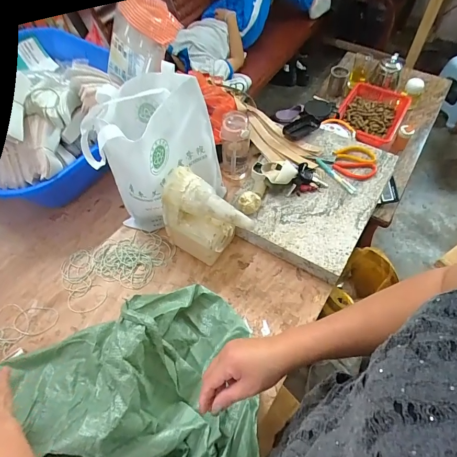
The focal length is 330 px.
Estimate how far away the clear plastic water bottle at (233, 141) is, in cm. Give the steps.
Endpoints: (235, 110), (235, 180)
Real span ≈ 17.5 cm
Apparent span = 180 − 110 = 70 px
Depth = focal length × real span ÷ apparent span = 330 × 17.5 ÷ 70 = 82.5 cm
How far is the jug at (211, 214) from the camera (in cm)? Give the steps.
Endpoints: (163, 186), (230, 242)
Real span ≈ 18.2 cm
Apparent span = √((230 − 163)² + (242 − 186)²) = 87 px
Depth = focal length × real span ÷ apparent span = 330 × 18.2 ÷ 87 = 69.0 cm
